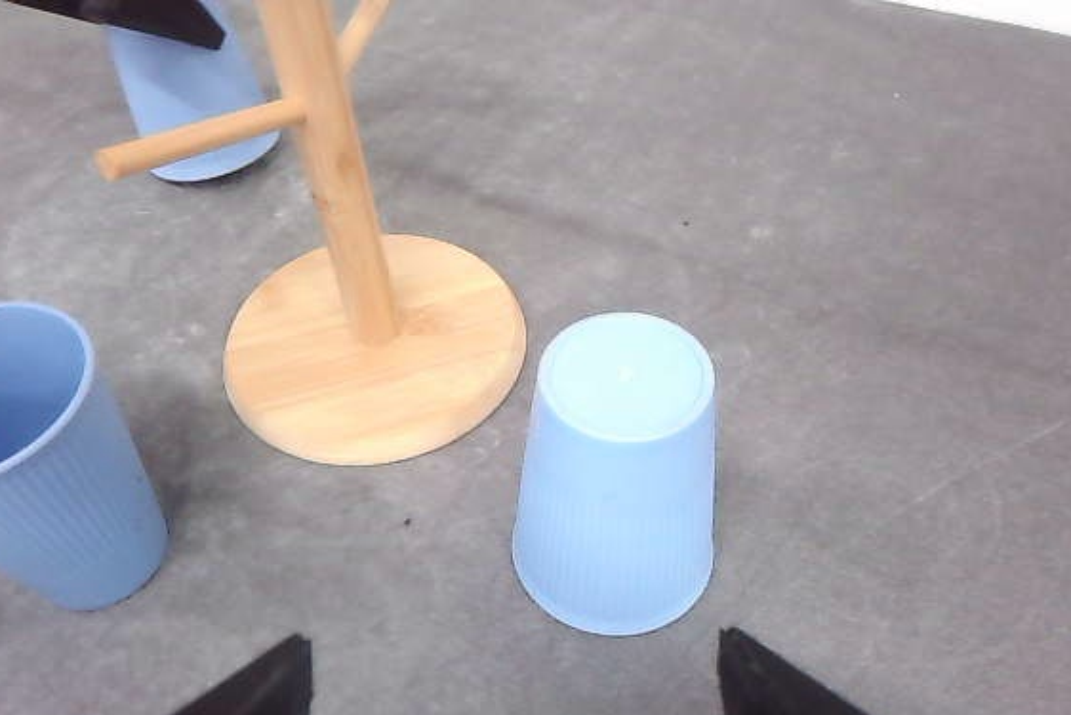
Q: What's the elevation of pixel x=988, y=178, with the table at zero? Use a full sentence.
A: Pixel x=988, y=178 is 0 millimeters above the table.
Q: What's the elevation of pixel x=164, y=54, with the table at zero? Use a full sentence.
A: Relative to the table, the height of pixel x=164, y=54 is 80 millimeters.
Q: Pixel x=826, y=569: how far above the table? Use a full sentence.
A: Relative to the table, the height of pixel x=826, y=569 is 0 millimeters.
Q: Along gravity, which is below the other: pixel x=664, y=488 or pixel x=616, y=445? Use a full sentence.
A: The one that's lower is pixel x=664, y=488.
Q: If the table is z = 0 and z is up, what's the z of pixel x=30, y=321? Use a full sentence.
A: Measured up from the table, pixel x=30, y=321 is at 103 millimeters.
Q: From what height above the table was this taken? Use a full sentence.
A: The lens's height over the table is 317 millimeters.
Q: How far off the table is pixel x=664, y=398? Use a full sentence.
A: Relative to the table, the height of pixel x=664, y=398 is 107 millimeters.
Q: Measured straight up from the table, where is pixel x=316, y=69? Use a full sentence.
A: Pixel x=316, y=69 is 154 millimeters above the table.
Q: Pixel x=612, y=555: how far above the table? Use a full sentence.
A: Measured up from the table, pixel x=612, y=555 is at 51 millimeters.
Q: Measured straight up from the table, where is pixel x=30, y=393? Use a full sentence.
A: Pixel x=30, y=393 is 71 millimeters above the table.
